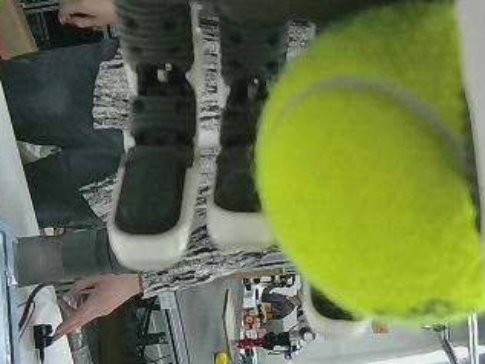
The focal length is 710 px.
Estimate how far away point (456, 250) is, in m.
0.105
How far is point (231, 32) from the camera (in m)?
0.178
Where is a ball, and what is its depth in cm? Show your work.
Position in the image: (361, 143)
Endpoints: (347, 20), (381, 317)
Apparent span = sqrt((381 - 347)^2 + (317 - 20)^2) = 299 px
Physical span: about 4.7 cm
Distance = focal length * physical span / apparent span = 710 * 4.7 / 299 = 11.2 cm
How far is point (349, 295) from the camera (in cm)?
11.5
